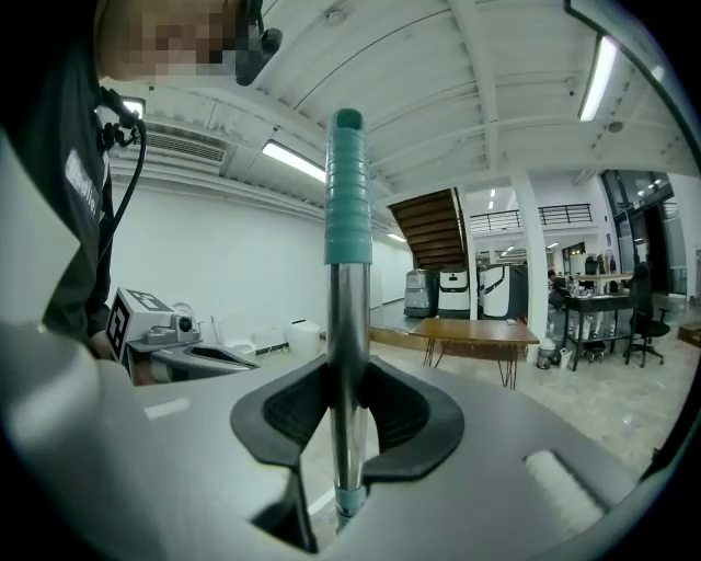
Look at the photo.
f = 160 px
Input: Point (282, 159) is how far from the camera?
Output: 57.5 inches
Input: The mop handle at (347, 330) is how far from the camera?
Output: 3.0 inches
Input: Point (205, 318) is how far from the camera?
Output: 69.2 inches
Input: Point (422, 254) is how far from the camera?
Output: 156.1 inches
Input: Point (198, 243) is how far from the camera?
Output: 68.3 inches
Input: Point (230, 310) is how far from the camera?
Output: 79.9 inches
